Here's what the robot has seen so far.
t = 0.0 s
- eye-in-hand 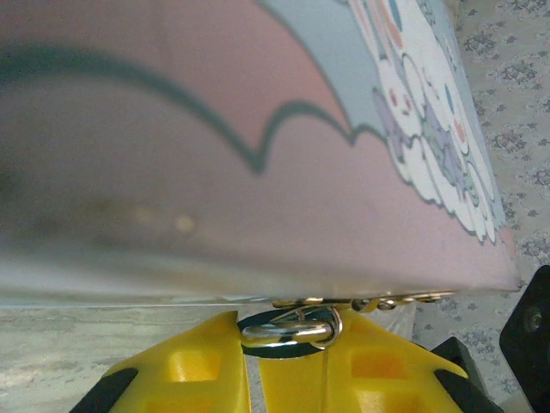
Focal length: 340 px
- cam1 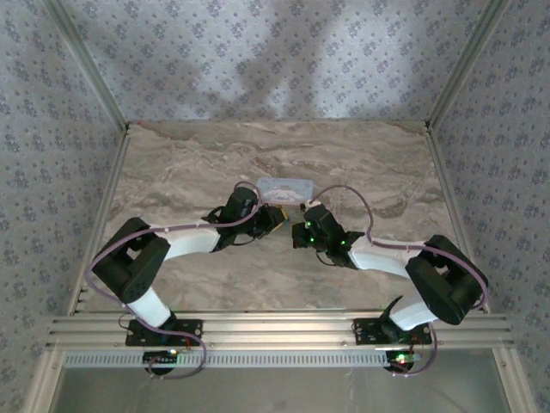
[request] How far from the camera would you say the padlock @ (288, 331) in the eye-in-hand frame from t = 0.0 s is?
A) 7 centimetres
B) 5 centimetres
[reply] A)
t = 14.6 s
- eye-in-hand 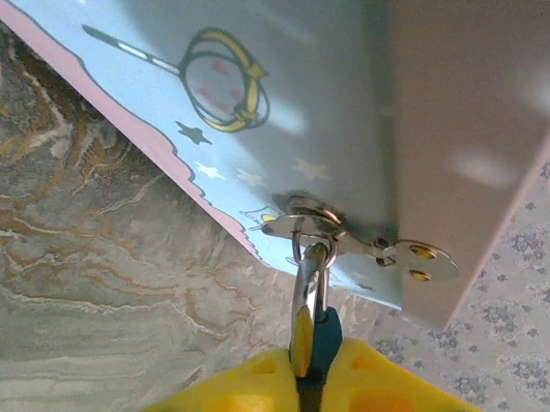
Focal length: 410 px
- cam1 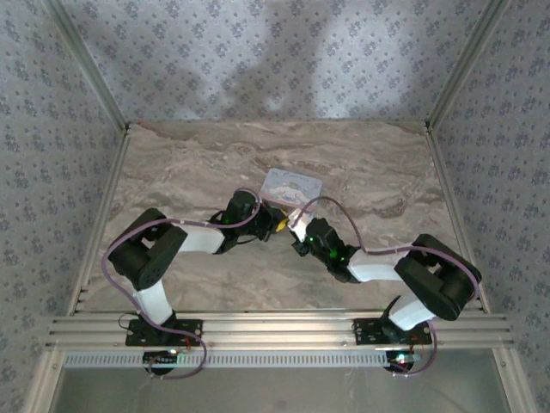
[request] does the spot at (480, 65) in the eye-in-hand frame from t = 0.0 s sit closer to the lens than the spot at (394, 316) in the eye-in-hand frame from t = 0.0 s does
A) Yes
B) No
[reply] B)
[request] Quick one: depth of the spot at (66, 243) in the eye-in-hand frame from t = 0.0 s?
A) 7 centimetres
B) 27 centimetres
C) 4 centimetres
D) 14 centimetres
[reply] C)
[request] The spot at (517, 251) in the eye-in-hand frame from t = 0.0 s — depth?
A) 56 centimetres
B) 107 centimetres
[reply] A)
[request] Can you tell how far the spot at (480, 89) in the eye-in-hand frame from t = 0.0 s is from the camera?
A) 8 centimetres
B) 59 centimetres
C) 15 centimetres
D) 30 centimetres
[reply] B)
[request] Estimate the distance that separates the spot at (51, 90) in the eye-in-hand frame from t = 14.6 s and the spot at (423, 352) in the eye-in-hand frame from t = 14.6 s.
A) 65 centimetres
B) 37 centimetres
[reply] A)
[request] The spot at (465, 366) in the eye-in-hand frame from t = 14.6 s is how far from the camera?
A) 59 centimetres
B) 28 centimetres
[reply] A)
